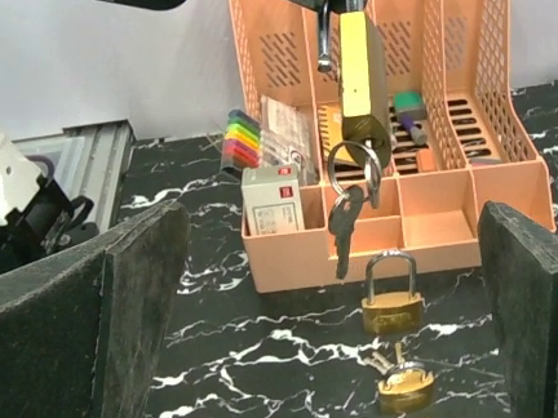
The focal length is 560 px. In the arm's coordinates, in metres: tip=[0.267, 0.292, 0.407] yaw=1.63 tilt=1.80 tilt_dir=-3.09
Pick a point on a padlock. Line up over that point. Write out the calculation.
Padlock: at (392, 308)
Where the gripper would land: below the image
Offset right in the image ≈ 0.029 m
Offset up in the image ≈ 0.222 m
Image right, in the arm's axes = (cos(yaw), sin(yaw)) = (cos(1.63), sin(1.63)) = (-0.059, 0.998)
Image up, in the arm's axes = (-sin(yaw), cos(yaw)) = (-0.998, -0.059)
Move = offset right × image right + offset up × image up = 0.029 × (-0.059, 0.998) + 0.222 × (-0.998, -0.059) = (-0.223, 0.016) m
Target = tip + move = (0.267, 0.292) + (-0.223, 0.016) = (0.044, 0.308) m
Length of the move = √((-0.223)² + 0.016²) = 0.224 m
Lined up already (within 0.02 m)? 0.224 ≥ 0.02, so no
